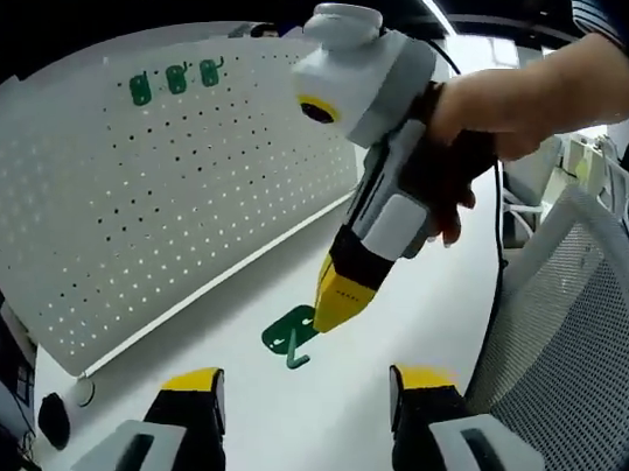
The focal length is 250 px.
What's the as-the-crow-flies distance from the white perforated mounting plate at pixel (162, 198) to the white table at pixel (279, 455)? 322 mm
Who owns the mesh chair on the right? The photo can't tell me who owns that chair.
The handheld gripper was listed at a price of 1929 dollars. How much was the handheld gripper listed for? The handheld gripper was listed at 1929 dollars.
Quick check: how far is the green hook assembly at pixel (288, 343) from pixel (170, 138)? 297 mm
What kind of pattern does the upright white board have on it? It is covered with rows of small holes.
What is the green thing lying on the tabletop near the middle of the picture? A green hook on a plate
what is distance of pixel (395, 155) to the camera 108 mm
